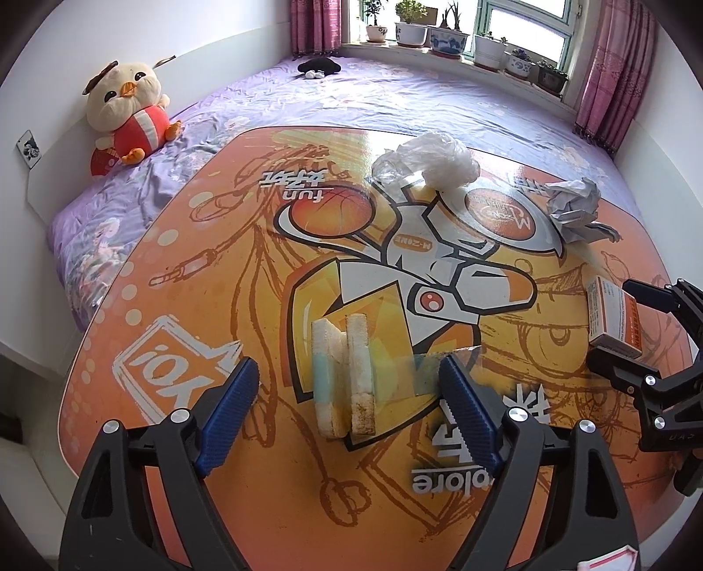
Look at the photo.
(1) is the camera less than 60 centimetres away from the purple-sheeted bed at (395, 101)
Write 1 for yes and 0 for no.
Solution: 0
